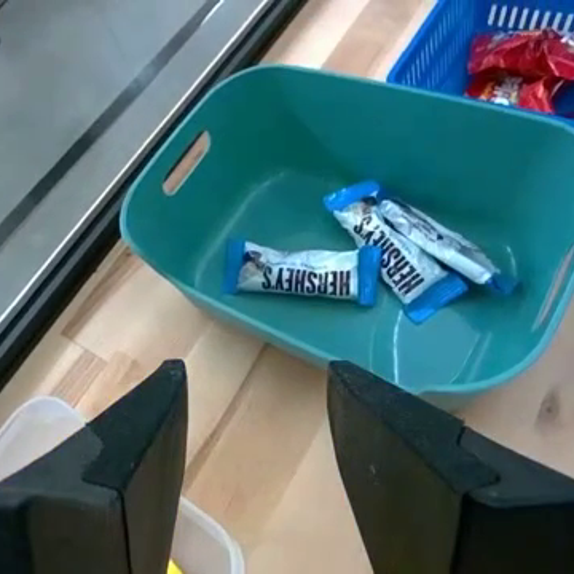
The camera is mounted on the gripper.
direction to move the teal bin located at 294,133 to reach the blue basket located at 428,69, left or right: right
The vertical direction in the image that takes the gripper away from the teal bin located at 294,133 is down.
